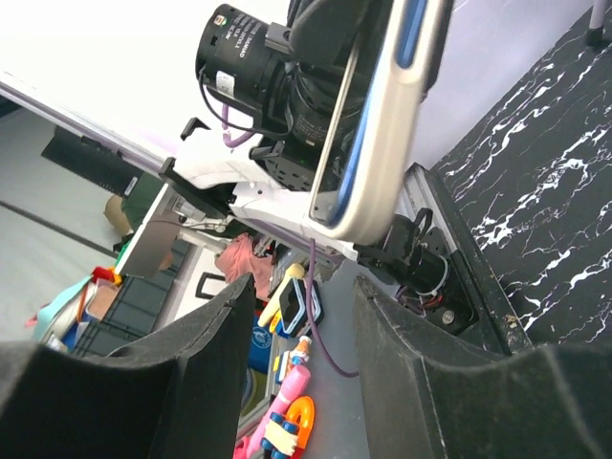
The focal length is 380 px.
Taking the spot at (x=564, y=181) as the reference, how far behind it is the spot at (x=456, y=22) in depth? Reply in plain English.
The extra depth of the spot at (x=456, y=22) over the spot at (x=564, y=181) is 16.6 centimeters.
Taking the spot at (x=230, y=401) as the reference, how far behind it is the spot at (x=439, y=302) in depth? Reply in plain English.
The extra depth of the spot at (x=439, y=302) over the spot at (x=230, y=401) is 41.9 centimeters.
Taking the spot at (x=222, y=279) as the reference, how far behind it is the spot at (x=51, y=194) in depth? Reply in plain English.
The extra depth of the spot at (x=51, y=194) over the spot at (x=222, y=279) is 89.9 centimeters.
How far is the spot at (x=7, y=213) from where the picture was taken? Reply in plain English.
The distance from the camera to the spot at (x=7, y=213) comes out to 272.2 centimeters.
